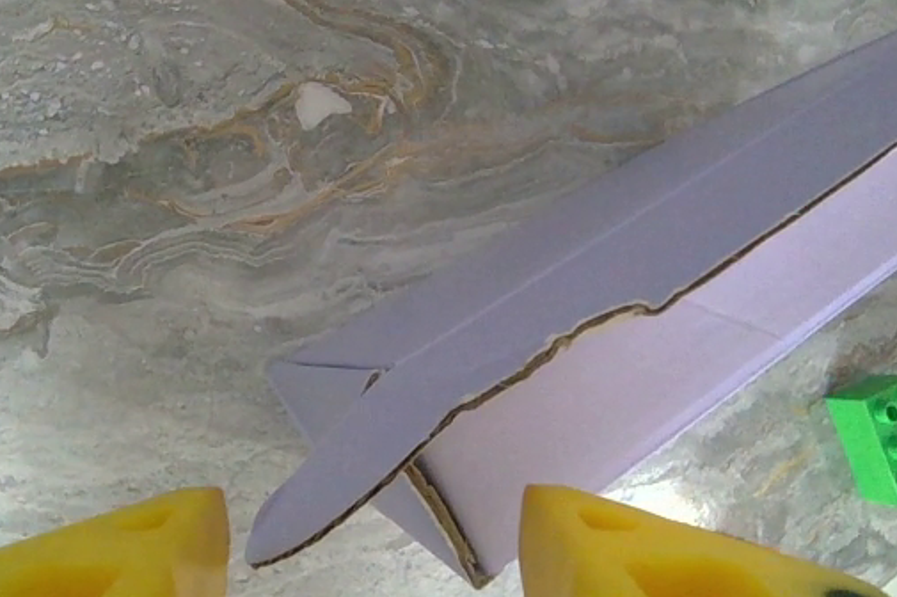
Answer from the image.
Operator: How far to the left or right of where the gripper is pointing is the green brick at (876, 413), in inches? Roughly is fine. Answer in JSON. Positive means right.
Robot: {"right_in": 8}
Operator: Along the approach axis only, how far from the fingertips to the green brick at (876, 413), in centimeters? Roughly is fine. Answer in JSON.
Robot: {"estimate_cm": 17}
